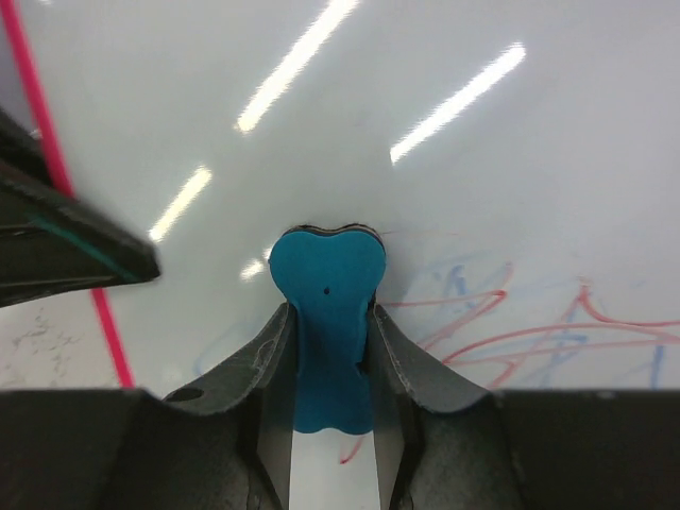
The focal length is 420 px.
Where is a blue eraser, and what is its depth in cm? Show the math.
Location: (326, 271)
Opposite edges: (327, 231), (327, 427)
Size in pixels = 427 − 231 = 196 px
True size ≈ 6.6 cm
Distance from the camera = focal length × true size / size in pixels = 420 × 6.6 / 196 = 14.1 cm
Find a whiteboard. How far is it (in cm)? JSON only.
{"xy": [499, 137], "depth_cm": 14.3}
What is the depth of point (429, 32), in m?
0.135
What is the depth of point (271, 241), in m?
0.152
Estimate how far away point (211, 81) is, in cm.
13.9
